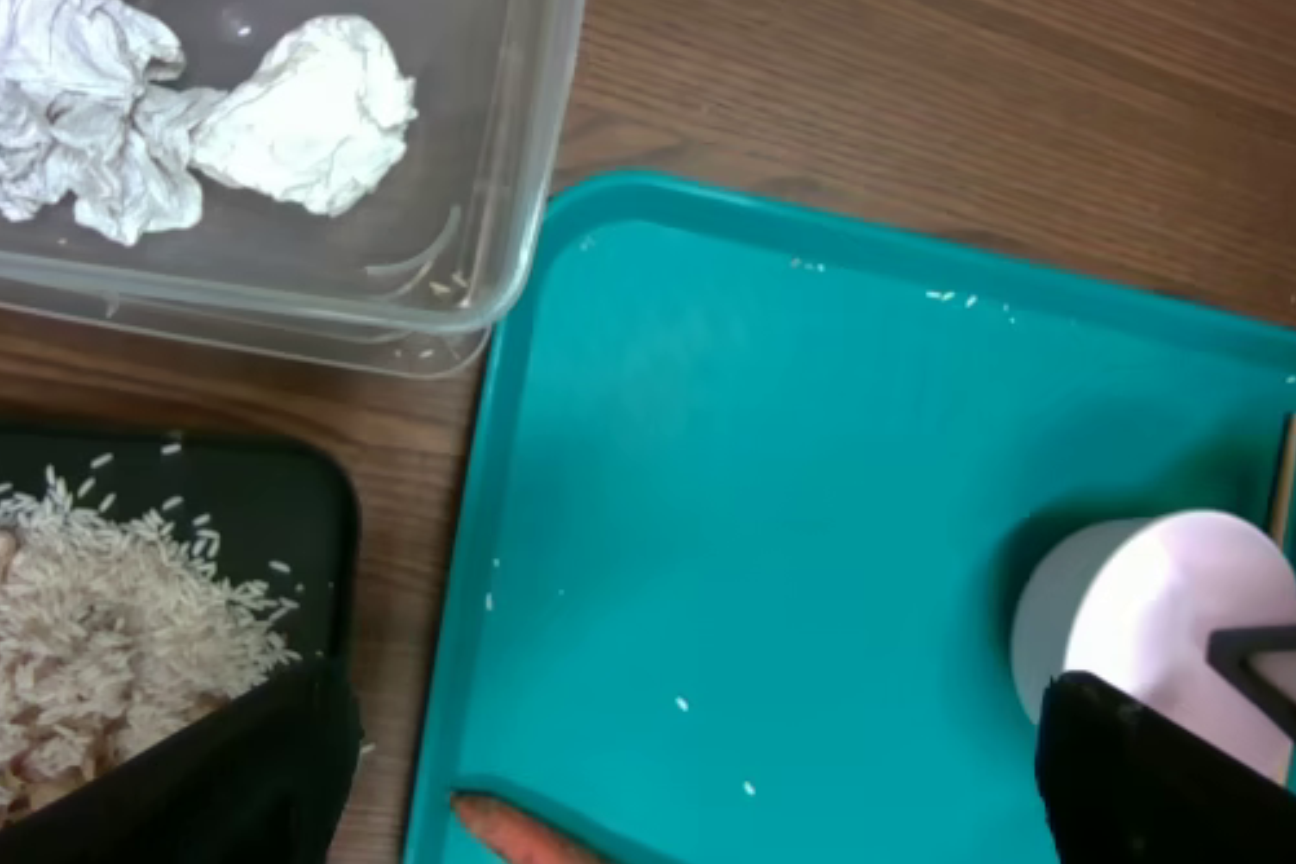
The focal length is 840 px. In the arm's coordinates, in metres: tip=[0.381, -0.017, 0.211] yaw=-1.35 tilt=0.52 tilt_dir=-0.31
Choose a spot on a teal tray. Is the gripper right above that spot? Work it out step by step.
Teal tray: pixel (821, 407)
Spot straight below the gripper: (534, 492)
Gap right in the image ≈ 0.109 m
Gap up in the image ≈ 0.031 m
Image right, in the arm's axes = (cos(yaw), sin(yaw)) = (cos(-1.35), sin(-1.35)) = (0.219, -0.976)
Image up, in the arm's axes = (-sin(yaw), cos(yaw)) = (0.976, 0.219)
Move = gap right · image right + gap up · image up = 0.109 · (0.219, -0.976) + 0.031 · (0.976, 0.219) = (0.054, -0.100) m
Target = tip + move = (0.381, -0.017) + (0.054, -0.100) = (0.435, -0.117) m
Length of the move = √(0.054² + (-0.100)²) = 0.114 m
Lined up (within 0.02 m)? 0.114 ≥ 0.02, so no
